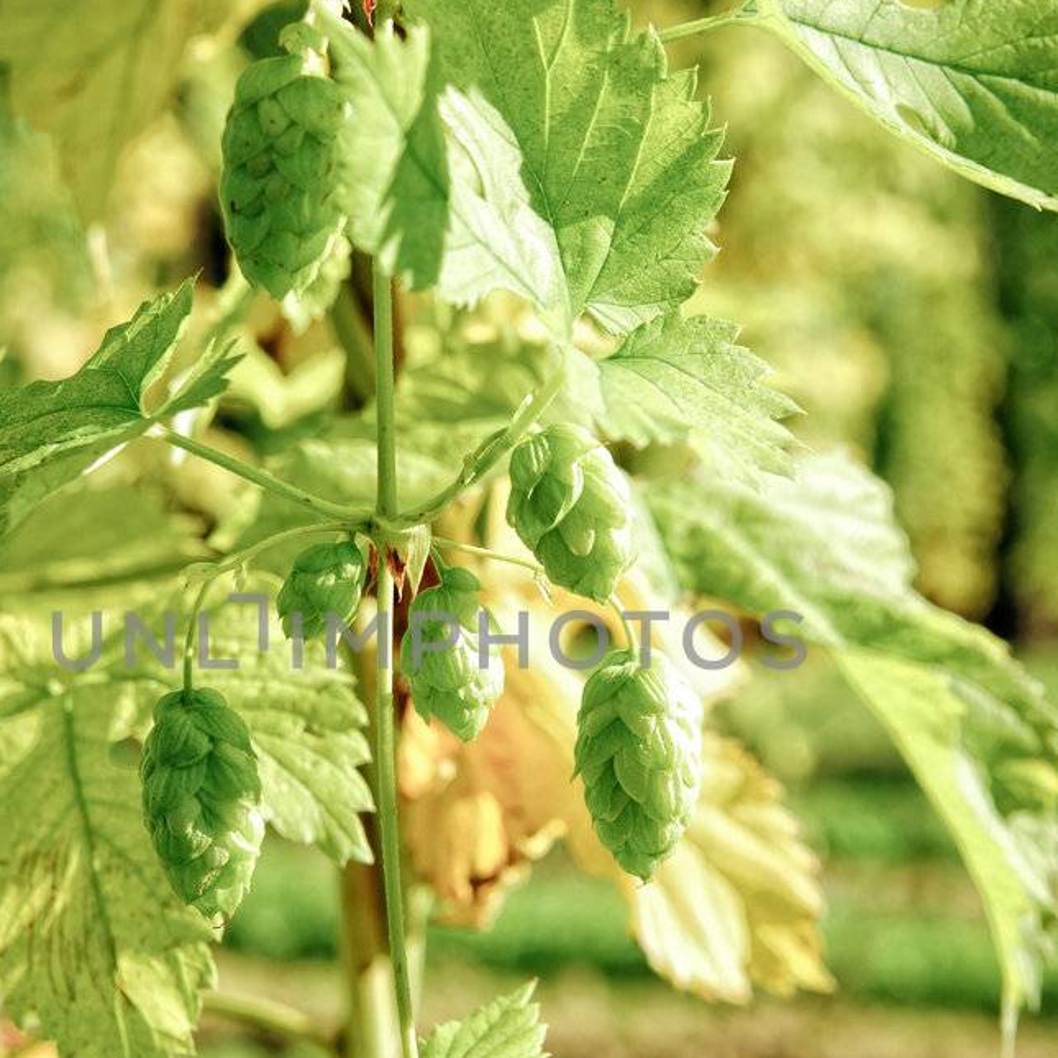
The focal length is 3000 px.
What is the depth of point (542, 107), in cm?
48.8
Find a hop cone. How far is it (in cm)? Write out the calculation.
Location: (281, 171)
Edges: (279, 302), (284, 58)
Size in the image = sqrt((284 - 279)^2 + (302 - 58)^2) = 244 px
Actual size ≈ 4.0 cm
Distance = focal length * actual size / size in the image = 3000 * 4.0 / 244 = 49.2 cm
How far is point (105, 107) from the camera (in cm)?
73.8
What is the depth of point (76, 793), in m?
0.616
